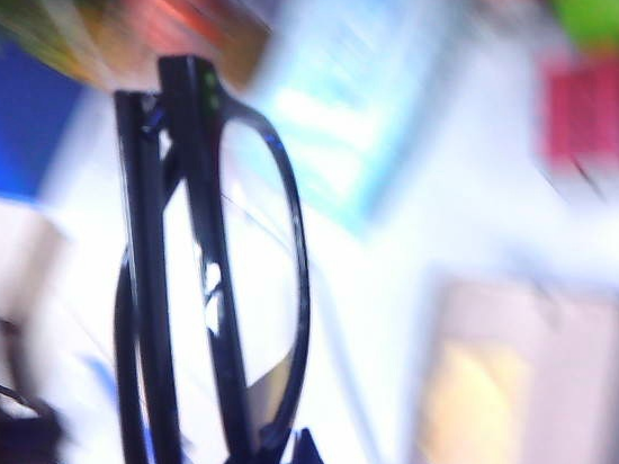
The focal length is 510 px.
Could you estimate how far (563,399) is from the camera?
26.7 cm

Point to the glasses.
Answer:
[223,311]

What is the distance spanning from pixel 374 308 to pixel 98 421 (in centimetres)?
32.7

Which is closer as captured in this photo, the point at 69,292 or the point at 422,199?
the point at 422,199

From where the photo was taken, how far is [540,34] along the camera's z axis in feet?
1.017

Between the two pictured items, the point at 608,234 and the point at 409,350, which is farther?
the point at 409,350

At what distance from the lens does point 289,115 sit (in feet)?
1.197

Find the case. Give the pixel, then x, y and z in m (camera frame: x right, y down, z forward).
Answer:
[521, 390], at (0.118, 0.088, 0.280)

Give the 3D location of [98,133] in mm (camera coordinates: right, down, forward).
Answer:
(-240, -112, 595)

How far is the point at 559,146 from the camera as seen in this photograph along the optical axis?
0.782ft

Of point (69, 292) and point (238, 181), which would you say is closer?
point (238, 181)

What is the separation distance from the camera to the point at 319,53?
0.357 m

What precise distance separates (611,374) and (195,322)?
0.315 metres

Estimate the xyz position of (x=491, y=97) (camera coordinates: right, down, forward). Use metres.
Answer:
(0.114, -0.085, 0.321)

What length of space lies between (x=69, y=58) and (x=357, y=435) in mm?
423

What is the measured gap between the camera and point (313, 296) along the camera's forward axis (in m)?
0.376

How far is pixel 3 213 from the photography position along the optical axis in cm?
70.2

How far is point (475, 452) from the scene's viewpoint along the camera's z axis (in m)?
0.292

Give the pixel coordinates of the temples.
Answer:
[144, 311]

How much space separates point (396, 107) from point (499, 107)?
0.208 ft
